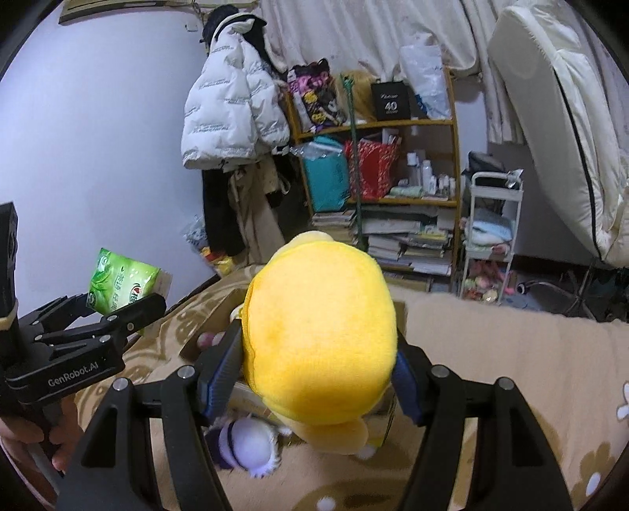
Out of the blanket @ <511, 354> and the yellow plush toy @ <319, 338>, the one further from the camera is the blanket.
The distance of the blanket @ <511, 354> from the spot at pixel <423, 257> is about 83.1 cm.
The depth of the spot at pixel <291, 175> minus the depth of the spot at pixel <317, 405> comes out to 115.8 cm.
Measured from the camera, the spot at pixel <141, 104> is 82.8 cm away.
Of the spot at pixel <462, 353> and the spot at pixel <201, 358>, the more distant from the viewpoint is the spot at pixel <462, 353>.
The spot at pixel <437, 246> sits 97.8 cm from the camera.
The estimated depth of the spot at pixel <423, 257> from the camera is 105.1 cm.
The actual distance between the yellow plush toy @ <319, 338> and the spot at pixel <141, 104> is close to 144.1 cm.
